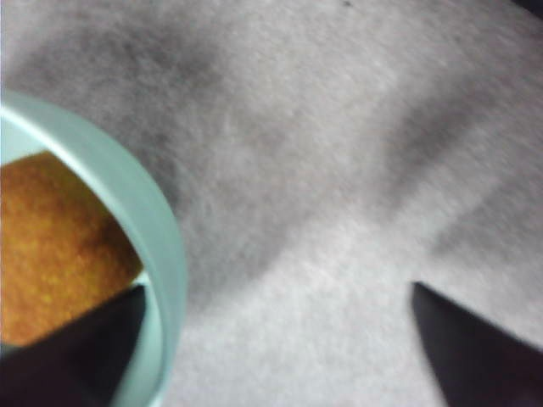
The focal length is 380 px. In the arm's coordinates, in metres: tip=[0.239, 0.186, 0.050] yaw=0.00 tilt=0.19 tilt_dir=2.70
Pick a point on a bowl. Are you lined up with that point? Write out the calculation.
Bowl: at (36, 126)
Going straight down, the gripper lands at: (292, 260)
Gap right in the picture ≈ -0.048 m
Gap up in the picture ≈ 0.055 m
Picture right, in the arm's axes = (cos(yaw), sin(yaw)) = (cos(0.00), sin(0.00)) = (1.000, 0.000)
Picture up, in the arm's axes = (-sin(yaw), cos(yaw)) = (0.000, 1.000)
Move = gap right · picture right + gap up · picture up = -0.048 · (1.000, 0.000) + 0.055 · (0.000, 1.000) = (-0.048, 0.055) m
Goal = tip + move = (0.239, 0.186) + (-0.048, 0.055) = (0.191, 0.241) m
Distance to move = √((-0.048)² + 0.055²) = 0.073 m
Lined up (within 0.02 m)? 0.073 ≥ 0.02, so no
